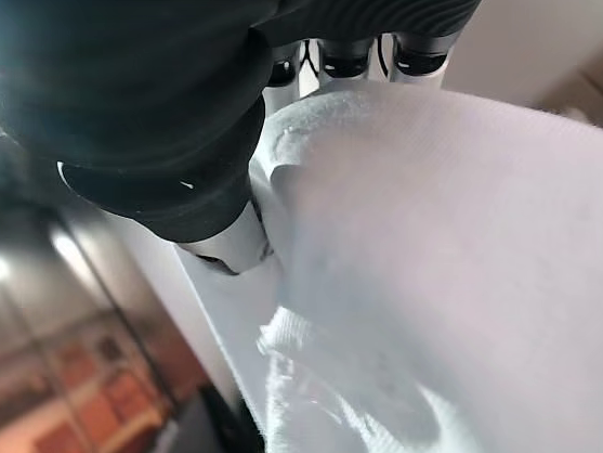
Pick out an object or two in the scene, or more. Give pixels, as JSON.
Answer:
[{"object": "cloth", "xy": [463, 287]}]

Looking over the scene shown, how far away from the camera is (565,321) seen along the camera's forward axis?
7.8cm

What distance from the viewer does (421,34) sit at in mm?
87

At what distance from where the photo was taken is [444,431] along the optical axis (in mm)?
84

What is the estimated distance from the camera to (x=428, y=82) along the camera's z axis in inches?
4.25

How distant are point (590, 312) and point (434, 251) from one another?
33 millimetres

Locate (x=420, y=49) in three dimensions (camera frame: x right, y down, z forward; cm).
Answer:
(3.2, -4.8, 9.7)

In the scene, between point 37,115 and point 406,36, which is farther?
point 406,36

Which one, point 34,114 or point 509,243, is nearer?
point 34,114

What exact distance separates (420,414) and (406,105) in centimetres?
8.0

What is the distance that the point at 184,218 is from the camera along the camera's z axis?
7.1 centimetres

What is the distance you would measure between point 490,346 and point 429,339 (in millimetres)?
13

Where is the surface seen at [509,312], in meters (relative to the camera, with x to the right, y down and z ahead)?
(0.047, 0.020, 0.080)

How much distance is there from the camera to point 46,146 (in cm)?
6.2

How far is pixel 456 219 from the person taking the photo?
0.084m

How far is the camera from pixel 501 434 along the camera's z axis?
79 millimetres

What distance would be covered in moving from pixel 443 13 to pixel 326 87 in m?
0.034
